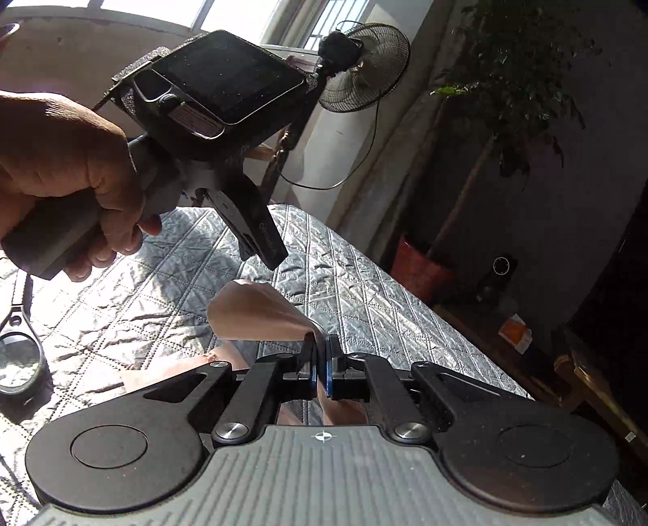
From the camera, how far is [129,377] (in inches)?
8.02

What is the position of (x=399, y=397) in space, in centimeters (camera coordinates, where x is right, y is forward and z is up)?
(1.9, 7.0, -3.2)

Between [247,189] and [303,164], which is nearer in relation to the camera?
[247,189]

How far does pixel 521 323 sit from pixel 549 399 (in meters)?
0.299

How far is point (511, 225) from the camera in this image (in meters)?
0.950

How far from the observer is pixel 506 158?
715mm

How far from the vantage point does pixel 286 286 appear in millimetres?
421

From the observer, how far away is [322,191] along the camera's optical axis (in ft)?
3.883

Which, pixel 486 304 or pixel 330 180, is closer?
pixel 486 304

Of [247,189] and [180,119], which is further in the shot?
[247,189]

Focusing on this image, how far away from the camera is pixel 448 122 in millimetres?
964

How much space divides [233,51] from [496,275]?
110.5 centimetres

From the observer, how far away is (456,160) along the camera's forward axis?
971 mm

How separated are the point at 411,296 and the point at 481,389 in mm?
516

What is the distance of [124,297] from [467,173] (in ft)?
3.415

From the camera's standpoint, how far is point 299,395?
9.4 centimetres

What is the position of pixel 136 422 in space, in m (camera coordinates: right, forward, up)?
(-0.041, 0.052, -0.034)

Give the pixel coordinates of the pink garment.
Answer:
(251, 311)

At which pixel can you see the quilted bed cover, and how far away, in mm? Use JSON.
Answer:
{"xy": [356, 291], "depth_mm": 495}
